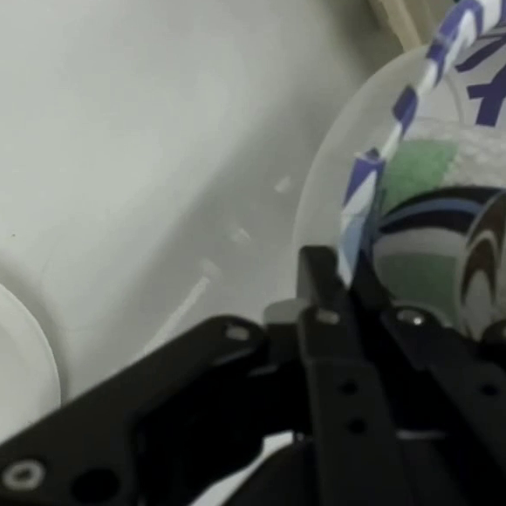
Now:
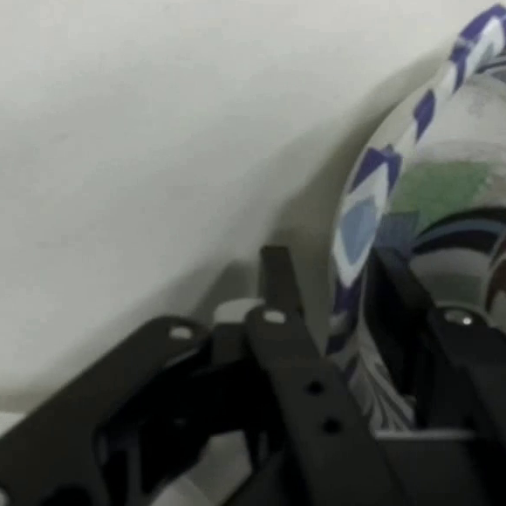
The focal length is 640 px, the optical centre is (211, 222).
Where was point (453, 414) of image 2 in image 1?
on the gripper
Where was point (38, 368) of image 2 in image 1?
out of view
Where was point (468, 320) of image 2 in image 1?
on the gripper
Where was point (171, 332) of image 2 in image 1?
on the gripper
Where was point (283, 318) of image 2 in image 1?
on the gripper
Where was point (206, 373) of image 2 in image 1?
on the gripper
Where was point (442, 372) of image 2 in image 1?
on the gripper
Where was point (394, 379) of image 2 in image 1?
on the gripper
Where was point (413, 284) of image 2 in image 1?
on the gripper
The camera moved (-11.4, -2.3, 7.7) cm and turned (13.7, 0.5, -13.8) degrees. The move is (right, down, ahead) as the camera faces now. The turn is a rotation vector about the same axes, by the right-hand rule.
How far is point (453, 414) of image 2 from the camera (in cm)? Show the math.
Same point in image 1: it moves with the camera, so can't triangulate
Depth by eye ≈ 10.7 cm
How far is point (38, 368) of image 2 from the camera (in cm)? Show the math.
Same point in image 1: out of view, so can't triangulate
Depth by eye ≈ 16.1 cm
